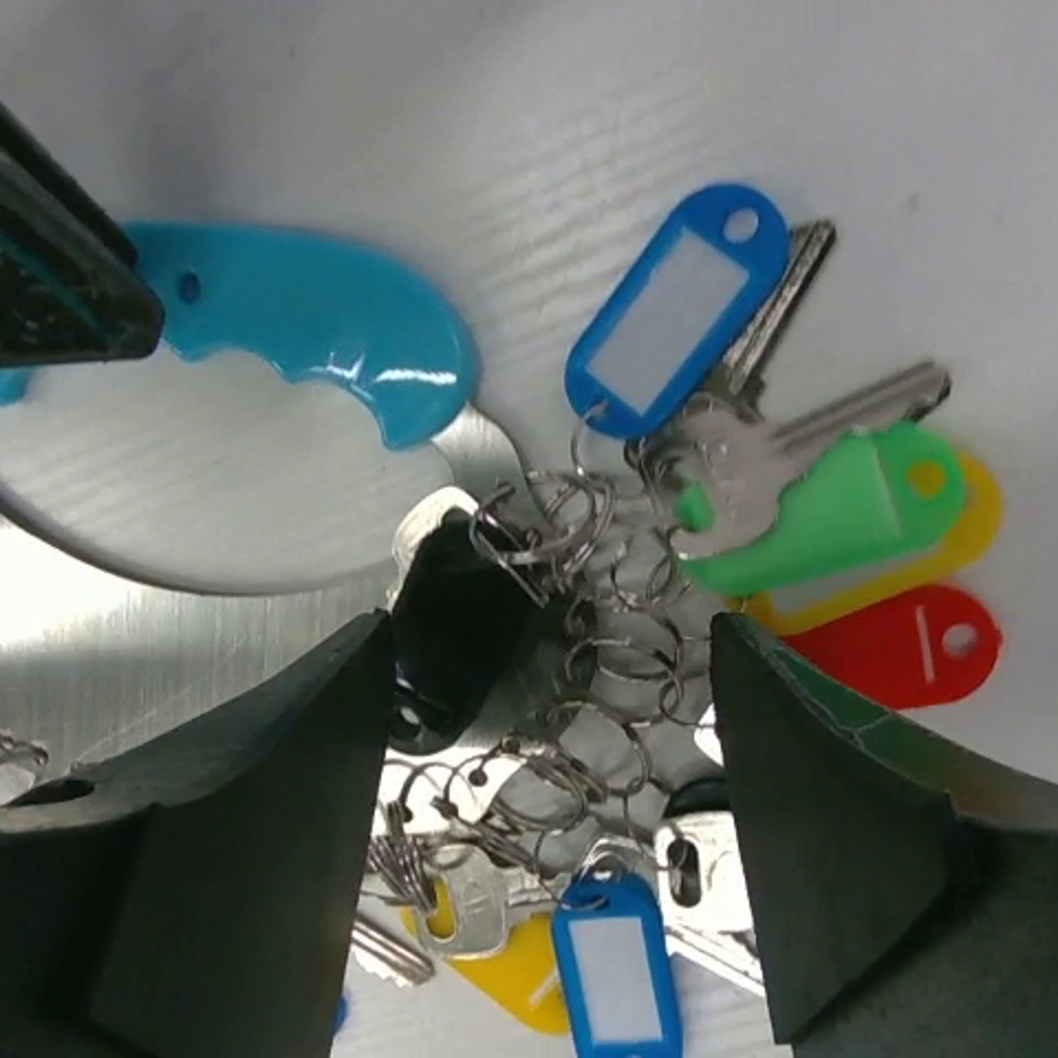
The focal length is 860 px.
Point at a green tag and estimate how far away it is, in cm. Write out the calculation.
Pixel: (882, 497)
Endpoints: (810, 472), (836, 573)
Size in the image = √((836 − 810)² + (573 − 472)²) = 104 px
True size ≈ 1.7 cm
Distance = focal length × true size ÷ size in the image = 860 × 1.7 ÷ 104 = 14.1 cm
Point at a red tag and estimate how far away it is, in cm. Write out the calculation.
Pixel: (922, 649)
Endpoints: (880, 603), (920, 706)
Size in the image = √((920 − 880)² + (706 − 603)²) = 110 px
True size ≈ 2.0 cm
Distance = focal length × true size ÷ size in the image = 860 × 2.0 ÷ 110 = 15.6 cm
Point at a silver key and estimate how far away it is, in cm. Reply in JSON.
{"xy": [378, 948], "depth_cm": 18.4}
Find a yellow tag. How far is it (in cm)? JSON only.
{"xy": [966, 541], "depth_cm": 14.4}
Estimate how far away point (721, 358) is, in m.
0.149
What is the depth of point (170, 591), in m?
0.181
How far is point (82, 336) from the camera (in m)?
0.146
